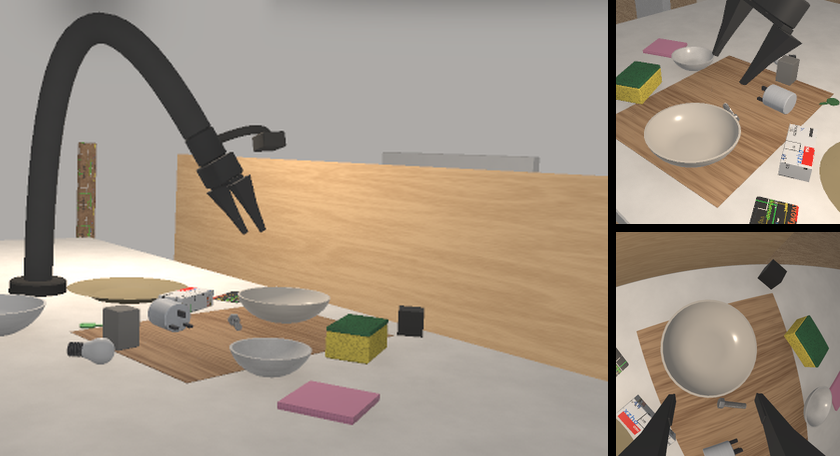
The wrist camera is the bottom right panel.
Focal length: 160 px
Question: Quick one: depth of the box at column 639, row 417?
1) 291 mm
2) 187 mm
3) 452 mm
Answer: 2) 187 mm

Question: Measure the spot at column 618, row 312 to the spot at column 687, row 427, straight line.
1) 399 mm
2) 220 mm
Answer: 2) 220 mm

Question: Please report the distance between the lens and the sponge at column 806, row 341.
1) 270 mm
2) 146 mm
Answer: 1) 270 mm

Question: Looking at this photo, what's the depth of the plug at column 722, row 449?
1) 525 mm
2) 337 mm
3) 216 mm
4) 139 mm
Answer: 3) 216 mm

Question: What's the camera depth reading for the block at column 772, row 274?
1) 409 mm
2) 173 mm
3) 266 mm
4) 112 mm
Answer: 3) 266 mm

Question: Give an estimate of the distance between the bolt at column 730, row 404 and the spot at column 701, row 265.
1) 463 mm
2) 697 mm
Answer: 2) 697 mm

